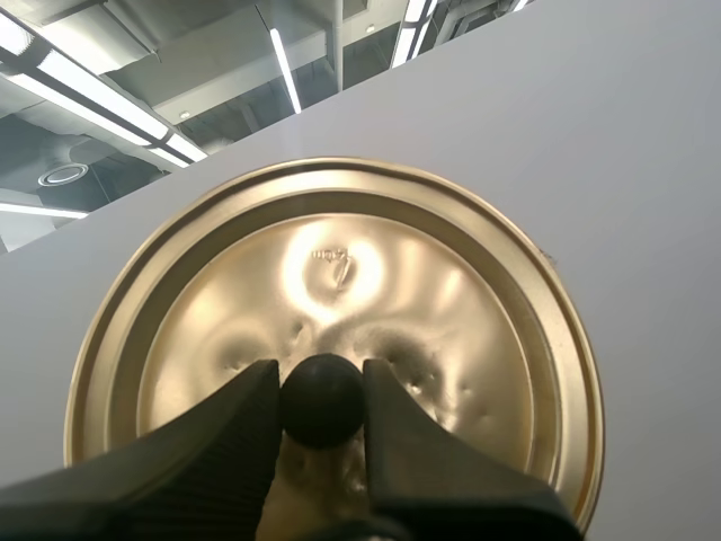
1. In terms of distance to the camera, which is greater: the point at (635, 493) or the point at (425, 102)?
The point at (425, 102)
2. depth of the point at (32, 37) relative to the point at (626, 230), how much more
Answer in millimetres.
213 mm
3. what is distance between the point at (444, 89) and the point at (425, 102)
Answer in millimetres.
11 mm
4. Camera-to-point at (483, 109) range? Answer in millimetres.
187 mm
